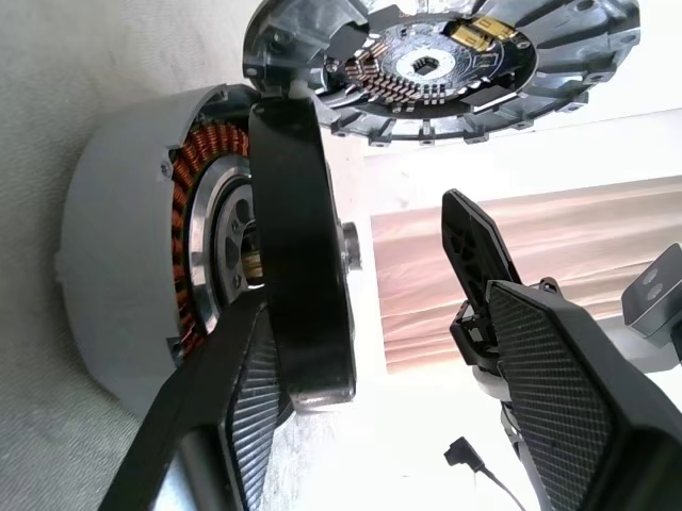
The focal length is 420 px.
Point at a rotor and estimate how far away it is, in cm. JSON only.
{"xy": [304, 267], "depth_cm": 7.9}
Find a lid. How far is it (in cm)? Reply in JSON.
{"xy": [448, 64], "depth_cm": 10.7}
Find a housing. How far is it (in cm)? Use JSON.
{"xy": [123, 281], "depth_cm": 7.9}
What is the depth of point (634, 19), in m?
0.083
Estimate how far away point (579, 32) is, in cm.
8.6
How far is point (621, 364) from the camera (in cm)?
6.3
